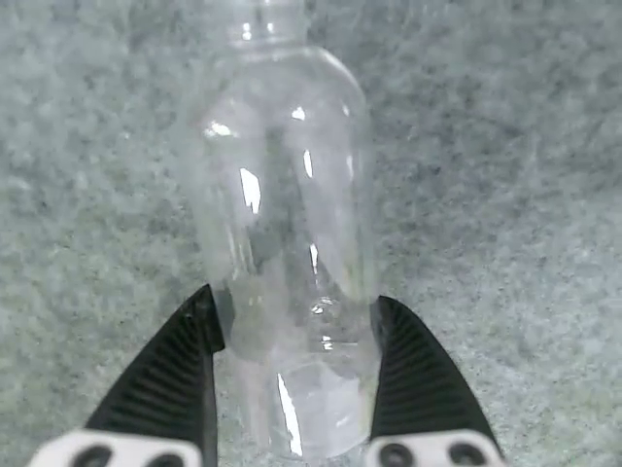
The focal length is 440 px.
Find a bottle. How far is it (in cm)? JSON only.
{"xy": [277, 161], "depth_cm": 10.8}
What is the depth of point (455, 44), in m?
0.104
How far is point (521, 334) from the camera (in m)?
0.139
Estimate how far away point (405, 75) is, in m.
0.108
